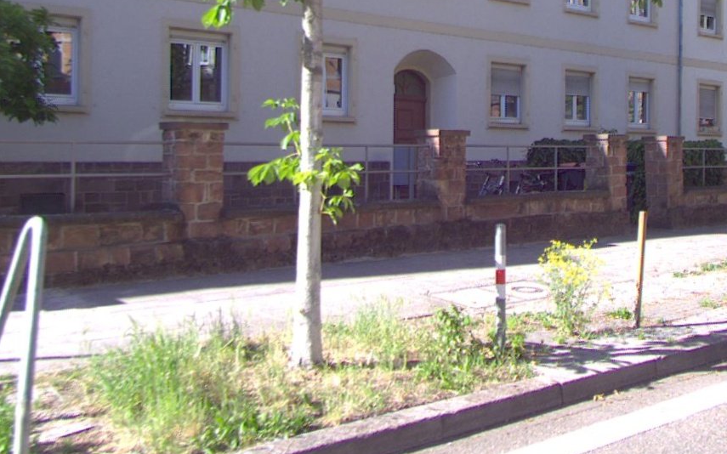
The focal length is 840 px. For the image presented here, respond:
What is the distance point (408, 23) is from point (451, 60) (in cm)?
147

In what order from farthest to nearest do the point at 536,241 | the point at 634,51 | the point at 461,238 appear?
the point at 634,51, the point at 536,241, the point at 461,238

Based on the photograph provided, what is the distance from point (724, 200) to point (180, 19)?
10525 mm

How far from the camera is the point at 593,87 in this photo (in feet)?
72.9

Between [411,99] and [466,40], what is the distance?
6.09 ft

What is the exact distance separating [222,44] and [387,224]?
6.84 m

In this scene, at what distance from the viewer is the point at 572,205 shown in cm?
1278

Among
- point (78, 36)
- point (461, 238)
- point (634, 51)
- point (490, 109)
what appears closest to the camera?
point (461, 238)

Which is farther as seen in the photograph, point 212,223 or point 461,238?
point 461,238

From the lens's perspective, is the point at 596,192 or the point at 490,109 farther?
the point at 490,109

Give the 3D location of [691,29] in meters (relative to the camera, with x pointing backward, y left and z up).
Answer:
(-24.50, -9.98, 5.74)

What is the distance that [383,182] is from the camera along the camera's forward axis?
18.1 metres

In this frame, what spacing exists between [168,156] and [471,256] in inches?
151

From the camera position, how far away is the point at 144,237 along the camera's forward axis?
29.4 feet

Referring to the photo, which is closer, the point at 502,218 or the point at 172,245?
the point at 172,245

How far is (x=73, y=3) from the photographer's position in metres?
14.2

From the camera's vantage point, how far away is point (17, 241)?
8271mm

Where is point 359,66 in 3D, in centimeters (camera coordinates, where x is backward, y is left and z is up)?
(-1761, 7, 325)

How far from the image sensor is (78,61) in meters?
14.4

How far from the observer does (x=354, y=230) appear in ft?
34.1

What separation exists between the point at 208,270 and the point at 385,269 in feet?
6.36

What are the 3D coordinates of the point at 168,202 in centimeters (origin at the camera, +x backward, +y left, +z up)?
(-942, 210, 27)

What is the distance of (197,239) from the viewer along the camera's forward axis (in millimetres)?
9277
